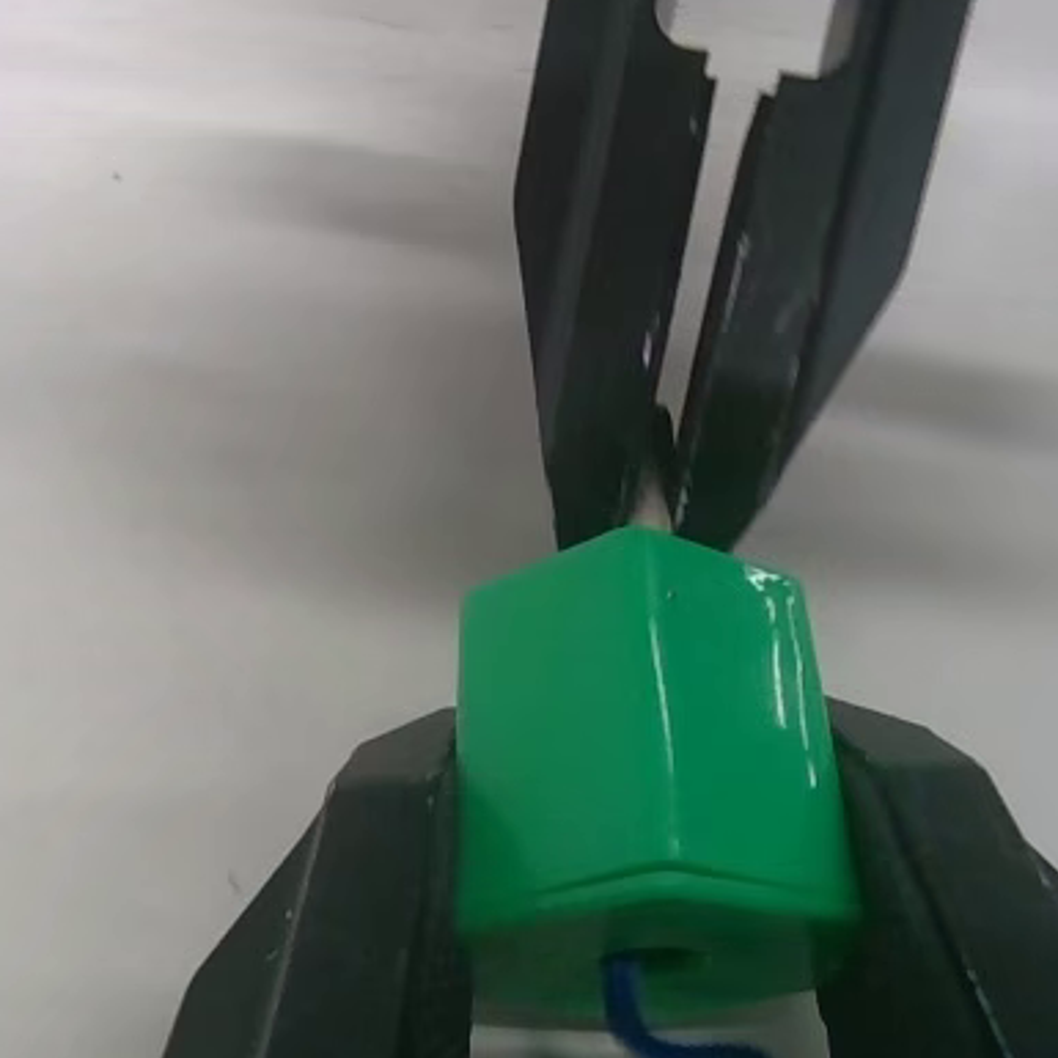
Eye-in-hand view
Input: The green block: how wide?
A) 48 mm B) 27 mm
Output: B) 27 mm
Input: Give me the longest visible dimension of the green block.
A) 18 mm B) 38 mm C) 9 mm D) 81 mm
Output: B) 38 mm
